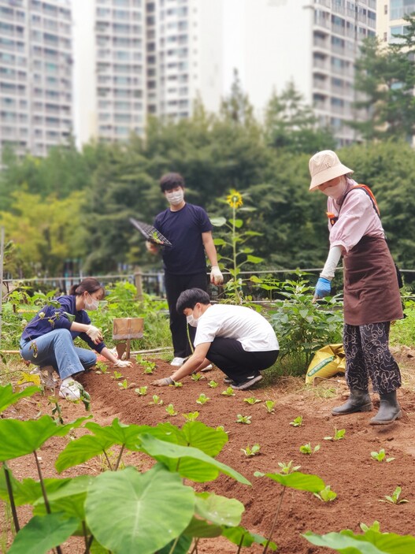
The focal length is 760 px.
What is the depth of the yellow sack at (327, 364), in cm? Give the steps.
Endpoints: (307, 369), (345, 369)
Real size ≈ 26.4 cm
Size in the image = 345 - 307 = 38 px
Depth = focal length × real size / size in the image = 760 × 26.4 / 38 = 528.0 cm
